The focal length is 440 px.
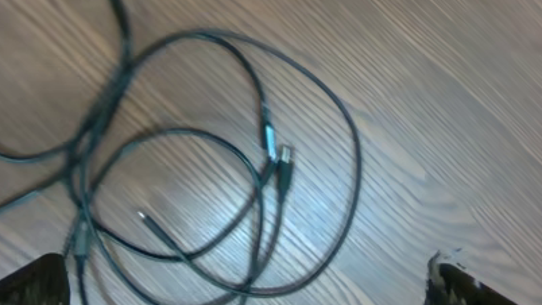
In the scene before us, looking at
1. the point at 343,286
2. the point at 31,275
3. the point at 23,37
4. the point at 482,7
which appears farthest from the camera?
the point at 482,7

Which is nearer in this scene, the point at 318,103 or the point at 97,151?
the point at 97,151

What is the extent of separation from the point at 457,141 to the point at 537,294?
17.1cm

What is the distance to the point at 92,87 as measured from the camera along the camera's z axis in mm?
366

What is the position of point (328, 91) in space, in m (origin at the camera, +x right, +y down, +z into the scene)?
(0.053, -0.057, 0.406)

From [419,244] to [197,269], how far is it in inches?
8.18

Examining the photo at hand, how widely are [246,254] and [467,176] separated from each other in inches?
8.89

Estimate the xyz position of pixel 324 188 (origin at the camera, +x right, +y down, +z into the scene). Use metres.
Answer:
(0.048, 0.032, 0.405)

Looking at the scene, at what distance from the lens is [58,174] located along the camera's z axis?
0.36 meters

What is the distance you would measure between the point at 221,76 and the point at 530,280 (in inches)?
14.14

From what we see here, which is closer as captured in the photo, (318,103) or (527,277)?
(318,103)

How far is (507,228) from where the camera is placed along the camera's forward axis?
17.32 inches

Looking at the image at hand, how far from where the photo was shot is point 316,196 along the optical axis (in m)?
0.40

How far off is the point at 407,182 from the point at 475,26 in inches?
6.75

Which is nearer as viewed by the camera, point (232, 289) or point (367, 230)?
point (232, 289)

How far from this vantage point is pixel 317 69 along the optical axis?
404mm

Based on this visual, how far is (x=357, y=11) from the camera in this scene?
0.41 m

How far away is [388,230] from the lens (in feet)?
1.37

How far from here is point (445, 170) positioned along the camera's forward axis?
428 mm

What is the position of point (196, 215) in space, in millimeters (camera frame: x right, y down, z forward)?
(-65, 54, 383)

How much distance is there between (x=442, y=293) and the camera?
9.1 centimetres

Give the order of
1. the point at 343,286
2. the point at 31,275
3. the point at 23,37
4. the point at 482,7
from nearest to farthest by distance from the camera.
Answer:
1. the point at 31,275
2. the point at 23,37
3. the point at 343,286
4. the point at 482,7

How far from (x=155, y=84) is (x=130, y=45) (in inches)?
1.58
